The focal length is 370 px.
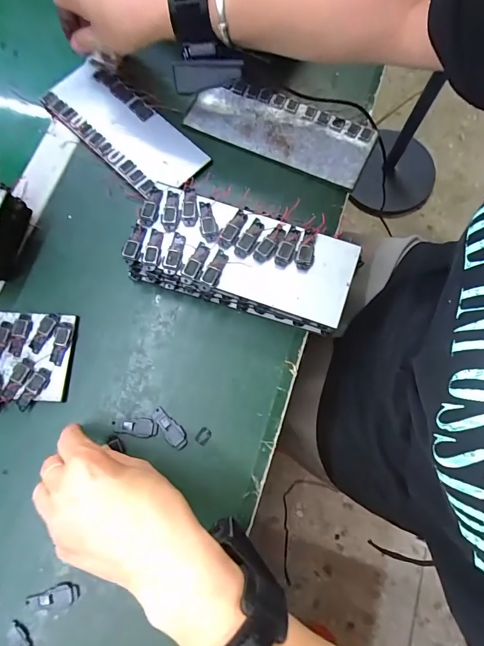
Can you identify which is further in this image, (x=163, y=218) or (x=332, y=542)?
(x=332, y=542)

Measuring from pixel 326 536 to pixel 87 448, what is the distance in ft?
2.89

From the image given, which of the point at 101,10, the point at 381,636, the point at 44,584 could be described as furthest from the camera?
the point at 381,636

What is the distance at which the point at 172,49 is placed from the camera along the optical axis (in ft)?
1.19

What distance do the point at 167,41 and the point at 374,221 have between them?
3.042ft

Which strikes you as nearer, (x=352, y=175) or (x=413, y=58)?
(x=413, y=58)

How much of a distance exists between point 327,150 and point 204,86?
5.68 inches

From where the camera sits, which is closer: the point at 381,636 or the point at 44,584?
the point at 44,584

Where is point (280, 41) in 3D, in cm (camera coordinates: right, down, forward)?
(4.1, -30.0, 39.9)

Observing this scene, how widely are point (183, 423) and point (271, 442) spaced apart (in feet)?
0.26

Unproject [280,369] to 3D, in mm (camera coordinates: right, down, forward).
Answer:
(36, 43, 346)

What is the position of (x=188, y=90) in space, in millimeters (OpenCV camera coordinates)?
(-56, -243, 392)

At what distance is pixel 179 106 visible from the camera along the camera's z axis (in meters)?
0.41

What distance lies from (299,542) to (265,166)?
2.992 feet

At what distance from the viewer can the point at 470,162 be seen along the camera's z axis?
4.084 ft

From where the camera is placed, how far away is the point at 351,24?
343mm

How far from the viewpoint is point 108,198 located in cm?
39.4

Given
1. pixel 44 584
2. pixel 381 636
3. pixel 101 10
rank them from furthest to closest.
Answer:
pixel 381 636, pixel 101 10, pixel 44 584

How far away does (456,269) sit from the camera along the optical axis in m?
0.28

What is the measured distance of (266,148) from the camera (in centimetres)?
39.9

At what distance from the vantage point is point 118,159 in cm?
40.2

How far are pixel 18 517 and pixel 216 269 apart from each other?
26.9cm

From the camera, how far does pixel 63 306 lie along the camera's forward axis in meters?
0.37
